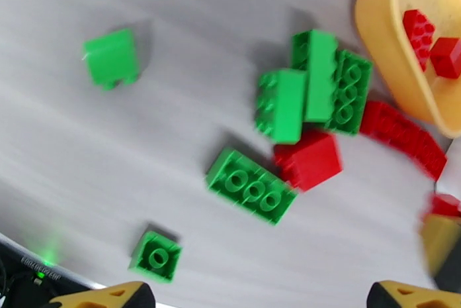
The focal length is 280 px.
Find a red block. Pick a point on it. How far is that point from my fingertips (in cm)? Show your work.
Where the fingertips would meet: pixel (259, 305), depth ≈ 9.0 cm
Red block: pixel (309, 159), depth ≈ 19.8 cm
Forward = object depth − fingertip depth = 19.8 − 9.0 = 10.8 cm
Right of the fingertips ≈ 3.9 cm
Down from the fingertips ≈ -5.5 cm
Total distance = √(forward² + right² + down²) = √(10.8² + 3.9² + (-5.5)²) = 12.7 cm
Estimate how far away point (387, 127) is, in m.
0.225
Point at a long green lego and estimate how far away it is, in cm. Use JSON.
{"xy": [252, 185], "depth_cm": 20.4}
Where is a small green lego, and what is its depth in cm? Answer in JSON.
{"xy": [157, 257], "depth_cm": 20.0}
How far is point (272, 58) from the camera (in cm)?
20.0
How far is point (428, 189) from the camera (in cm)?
30.4
